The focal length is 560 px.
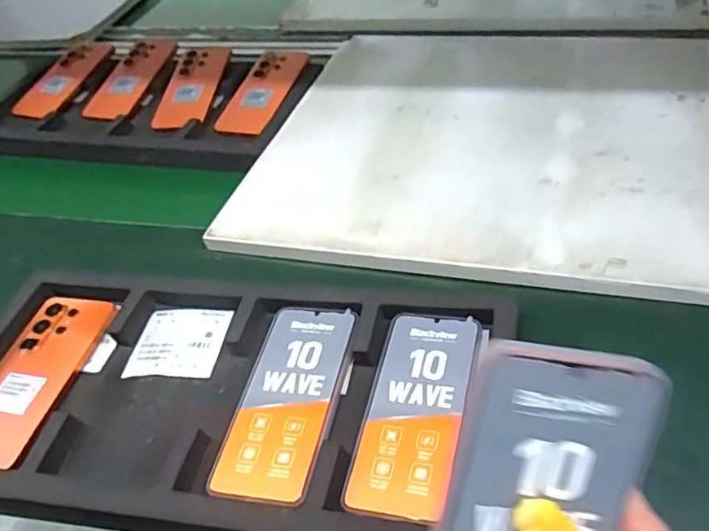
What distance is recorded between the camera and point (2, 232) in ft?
2.39

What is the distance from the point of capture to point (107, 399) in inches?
20.56

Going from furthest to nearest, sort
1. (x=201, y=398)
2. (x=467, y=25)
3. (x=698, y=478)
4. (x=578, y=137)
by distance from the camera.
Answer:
(x=467, y=25)
(x=578, y=137)
(x=201, y=398)
(x=698, y=478)

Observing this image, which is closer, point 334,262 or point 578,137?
point 334,262

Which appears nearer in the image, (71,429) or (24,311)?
(71,429)

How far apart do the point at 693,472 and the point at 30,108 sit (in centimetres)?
98.6

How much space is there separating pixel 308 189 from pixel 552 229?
27.3 cm

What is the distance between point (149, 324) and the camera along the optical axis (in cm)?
56.6

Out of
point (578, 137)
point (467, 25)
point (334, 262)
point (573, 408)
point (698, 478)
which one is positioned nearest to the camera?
point (573, 408)

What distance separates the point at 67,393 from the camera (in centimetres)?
52.9

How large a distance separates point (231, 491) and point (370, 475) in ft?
0.34

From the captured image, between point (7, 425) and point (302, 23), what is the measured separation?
0.74 m

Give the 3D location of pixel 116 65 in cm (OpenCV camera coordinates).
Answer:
(-35.4, -30.3, 93.7)

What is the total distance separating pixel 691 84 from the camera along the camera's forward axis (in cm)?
64.4

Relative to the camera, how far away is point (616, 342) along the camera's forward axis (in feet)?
1.45

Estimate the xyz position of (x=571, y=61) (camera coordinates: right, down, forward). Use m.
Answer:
(0.284, -0.267, 0.717)

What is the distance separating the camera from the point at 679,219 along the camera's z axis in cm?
50.2

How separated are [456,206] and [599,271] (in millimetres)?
163

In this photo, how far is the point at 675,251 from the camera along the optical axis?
0.48 m

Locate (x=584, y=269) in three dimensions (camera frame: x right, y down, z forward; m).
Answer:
(0.209, 0.003, 0.487)

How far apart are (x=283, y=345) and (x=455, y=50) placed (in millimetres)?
527

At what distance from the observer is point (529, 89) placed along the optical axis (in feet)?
2.33

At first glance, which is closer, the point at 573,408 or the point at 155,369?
the point at 573,408
